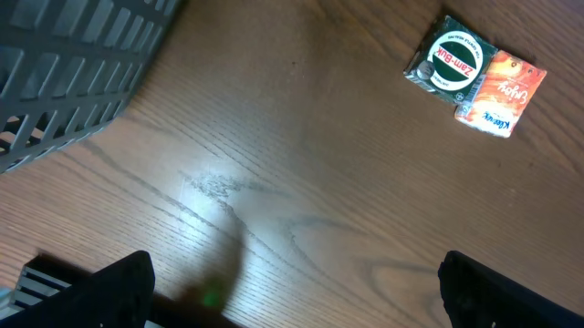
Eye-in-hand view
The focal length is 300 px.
the depth at the pack @ <501, 91>?
A. 28.9 centimeters B. 131.3 centimeters C. 47.9 centimeters D. 79.3 centimeters
A
Does the pack @ <501, 91> measure wider than 10 centimeters across?
A. Yes B. No
B
How far away does the tin @ <453, 66> sit from the point where this was shot?
A. 14.5 centimeters B. 28.8 centimeters
B
Calculate the distance from the tin @ <453, 66> to the pack @ <501, 91>.
A. 10.9 centimeters B. 5.3 centimeters C. 2.6 centimeters
B
